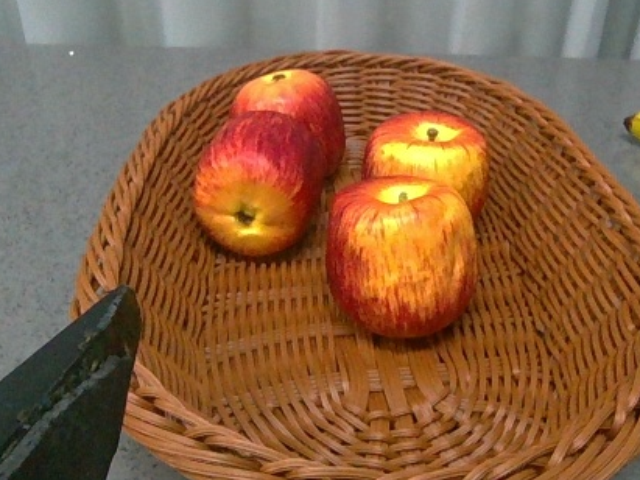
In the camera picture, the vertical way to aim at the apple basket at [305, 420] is down.
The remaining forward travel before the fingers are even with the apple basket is 84 millimetres.
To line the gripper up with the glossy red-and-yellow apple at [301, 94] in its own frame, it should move 28 millimetres to the left and 76 millimetres down.
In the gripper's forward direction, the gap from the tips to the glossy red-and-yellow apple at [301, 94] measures 257 millimetres.
